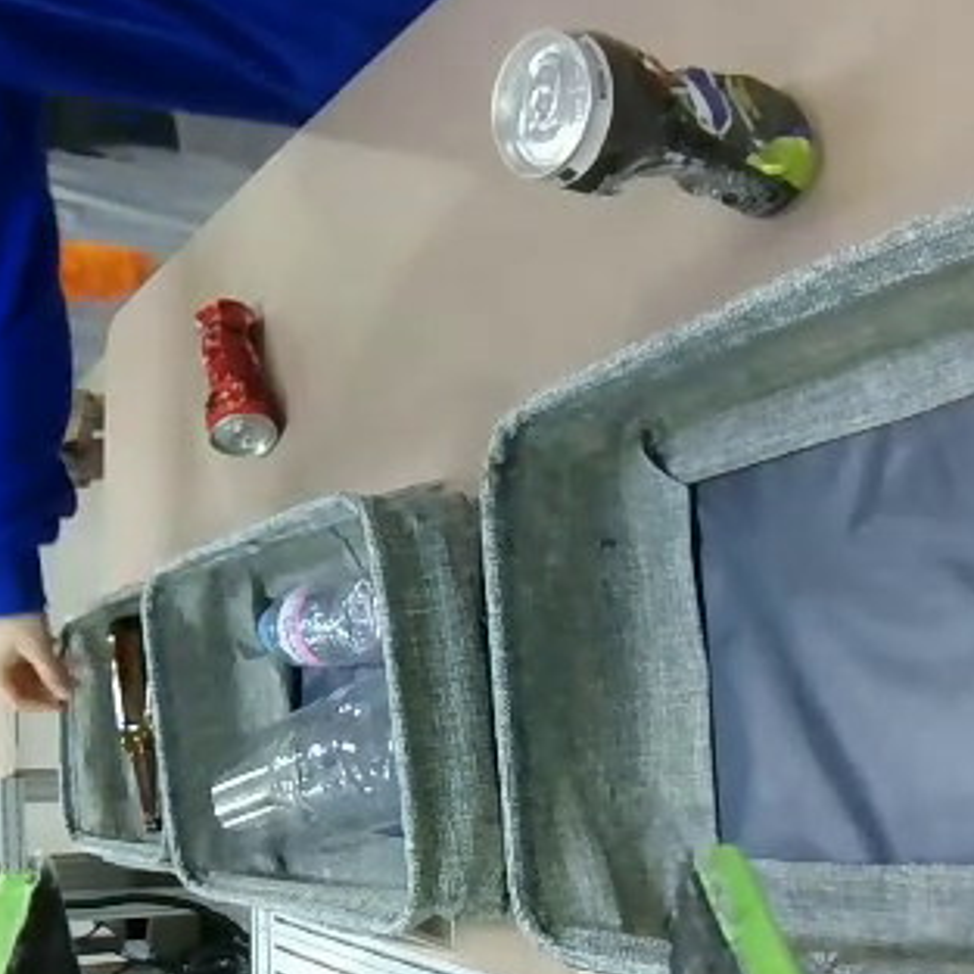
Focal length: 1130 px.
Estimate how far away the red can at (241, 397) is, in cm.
91.7
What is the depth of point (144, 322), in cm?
114.7
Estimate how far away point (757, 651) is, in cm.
42.9
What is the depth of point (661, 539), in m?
0.47
